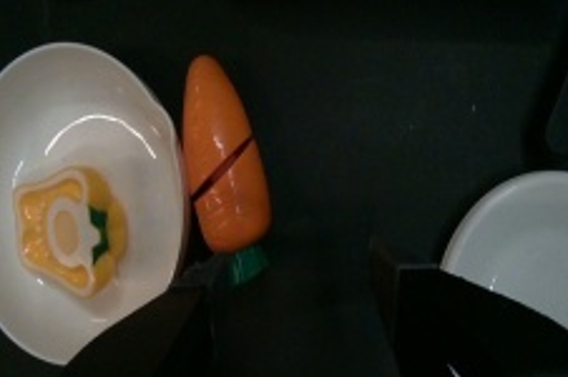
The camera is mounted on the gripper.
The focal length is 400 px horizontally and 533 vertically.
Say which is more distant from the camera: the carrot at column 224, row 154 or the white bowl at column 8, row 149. The white bowl, it's more distant.
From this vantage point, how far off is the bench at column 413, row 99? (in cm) Approximately 20.4 cm.
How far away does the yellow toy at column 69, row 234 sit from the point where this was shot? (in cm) Approximately 19.3 cm.
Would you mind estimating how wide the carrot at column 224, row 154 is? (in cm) Best guess: 3.3 cm.
